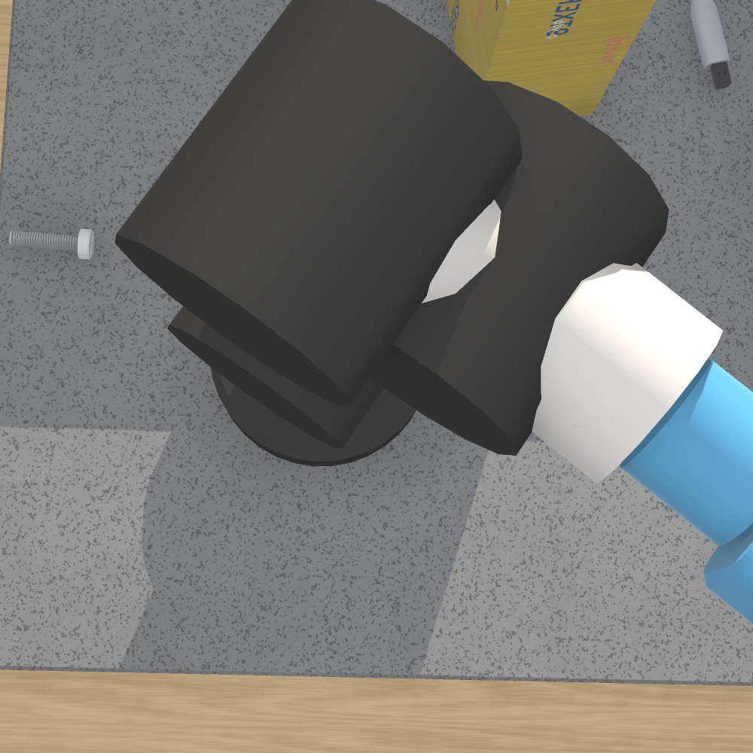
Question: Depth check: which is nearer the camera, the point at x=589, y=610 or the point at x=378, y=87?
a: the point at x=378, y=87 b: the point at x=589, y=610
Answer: a

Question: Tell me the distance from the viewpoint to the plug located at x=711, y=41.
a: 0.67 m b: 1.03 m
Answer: a

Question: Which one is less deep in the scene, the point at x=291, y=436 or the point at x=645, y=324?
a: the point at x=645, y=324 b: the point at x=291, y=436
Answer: a

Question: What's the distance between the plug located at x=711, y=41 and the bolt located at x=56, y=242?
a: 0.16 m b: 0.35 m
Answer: b

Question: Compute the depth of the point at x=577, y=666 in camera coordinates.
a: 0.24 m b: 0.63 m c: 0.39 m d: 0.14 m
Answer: b

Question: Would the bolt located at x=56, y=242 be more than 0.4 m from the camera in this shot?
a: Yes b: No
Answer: a

